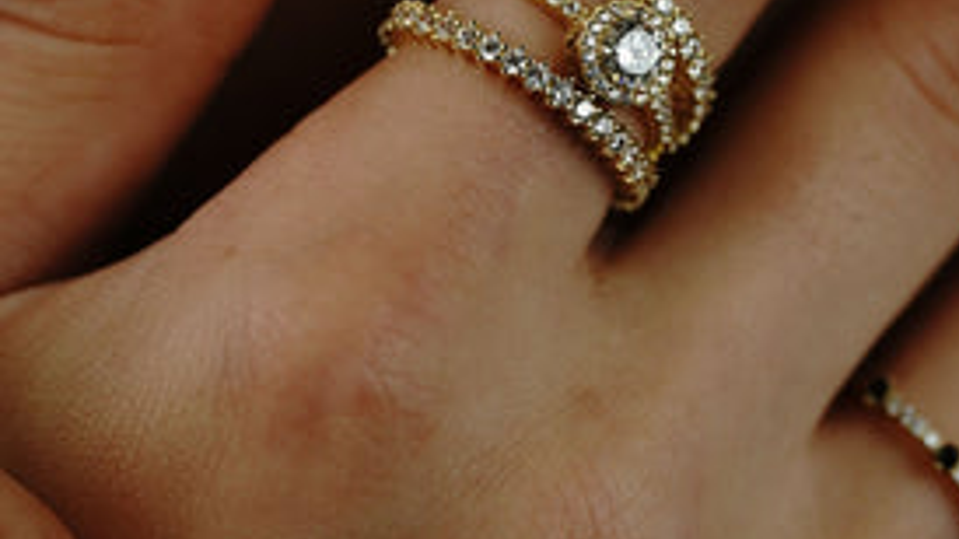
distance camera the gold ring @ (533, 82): 20.6 cm
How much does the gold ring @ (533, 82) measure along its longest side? 2.1 cm
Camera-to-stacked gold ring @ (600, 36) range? 20.7 cm
